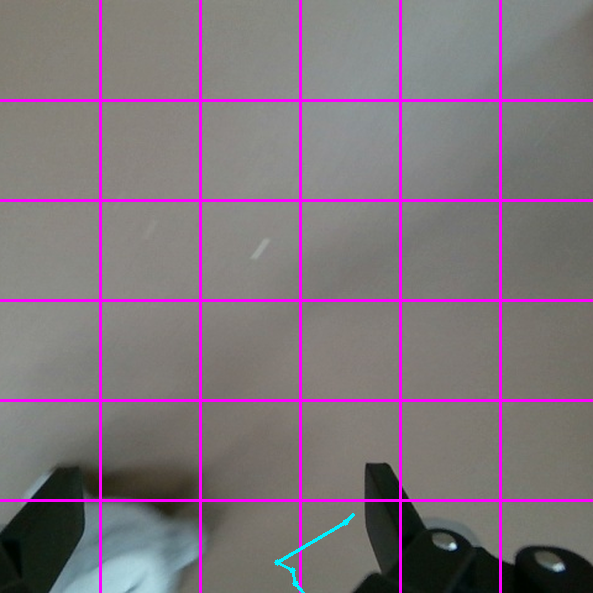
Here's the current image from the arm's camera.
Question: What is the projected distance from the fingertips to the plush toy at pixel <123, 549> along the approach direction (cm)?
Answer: Along the gripper's pointing direction, the plush toy at pixel <123, 549> lies ahead of the fingertips by 11.5cm.

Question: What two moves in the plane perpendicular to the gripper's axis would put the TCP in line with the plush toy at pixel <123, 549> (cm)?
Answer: The sideways and vertical offset from the gripper's axis to the plush toy at pixel <123, 549> is 6.9cm to the left and 10.8cm down.

